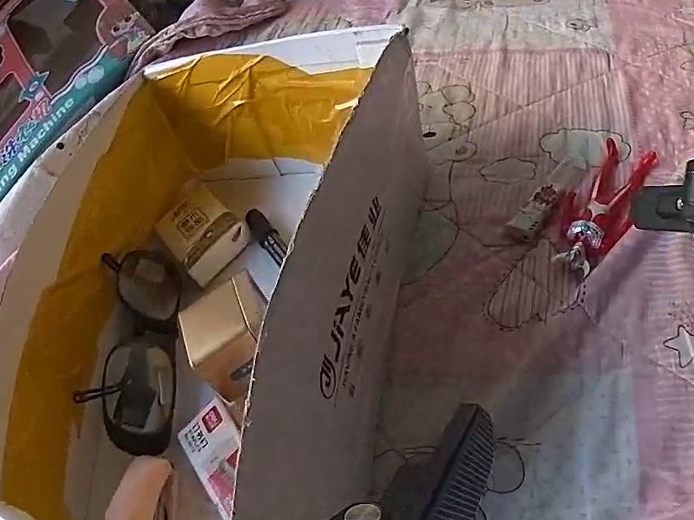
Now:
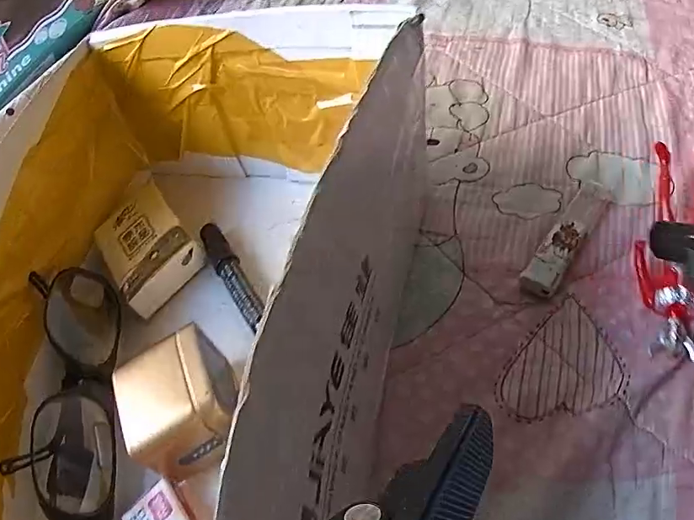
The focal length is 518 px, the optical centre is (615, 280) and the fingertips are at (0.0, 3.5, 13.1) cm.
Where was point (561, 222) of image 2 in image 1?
[541, 185]
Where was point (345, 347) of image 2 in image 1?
[353, 289]
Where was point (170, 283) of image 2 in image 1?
[223, 256]
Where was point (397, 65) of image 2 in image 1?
[389, 69]
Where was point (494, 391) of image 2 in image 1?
[482, 309]
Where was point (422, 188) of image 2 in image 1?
[422, 169]
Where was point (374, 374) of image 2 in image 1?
[385, 305]
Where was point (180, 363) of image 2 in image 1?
[235, 295]
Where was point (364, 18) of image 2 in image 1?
[365, 37]
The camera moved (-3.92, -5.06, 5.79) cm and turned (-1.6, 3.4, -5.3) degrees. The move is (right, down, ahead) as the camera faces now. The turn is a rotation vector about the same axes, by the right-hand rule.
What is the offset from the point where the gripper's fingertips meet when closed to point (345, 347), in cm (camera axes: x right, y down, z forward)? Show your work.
In image 1: (353, 289)
Lens distortion: too large to triangulate
Depth ≈ 15.5 cm
Right of the camera ≈ -9.0 cm
Down from the camera ≈ 2.3 cm
From the fingertips = (right, down, depth) − fingertips = (-9.0, 2.3, 15.5) − (0.0, 3.5, 13.1) = (-9.0, -1.2, 2.4) cm
Is that point where the fingertips would close? no
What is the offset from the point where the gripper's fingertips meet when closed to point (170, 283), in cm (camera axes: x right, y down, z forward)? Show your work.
In image 1: (223, 256)
Lens distortion: too large to triangulate
Depth ≈ 20.2 cm
Right of the camera ≈ -24.0 cm
Down from the camera ≈ 0.2 cm
From the fingertips = (right, down, depth) − fingertips = (-24.0, 0.2, 20.2) − (0.0, 3.5, 13.1) = (-24.0, -3.3, 7.1) cm
Is that point where the fingertips would close? no
